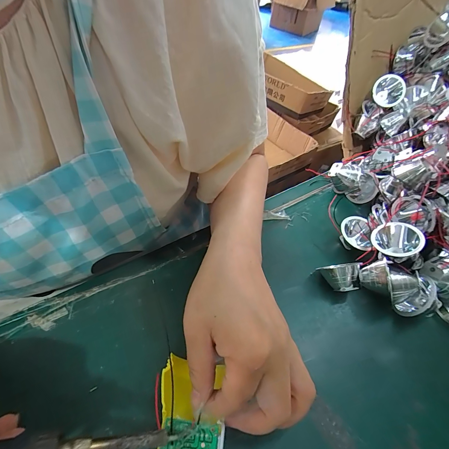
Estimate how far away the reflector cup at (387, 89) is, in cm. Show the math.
Edges: (371, 91), (406, 90)
Actual size ≈ 5.2 cm
Apparent size = √((406 − 371)² + (91 − 90)²) = 35 px
Focal length ≈ 260 px
Depth = focal length × actual size ÷ apparent size = 260 × 5.2 ÷ 35 = 38.6 cm
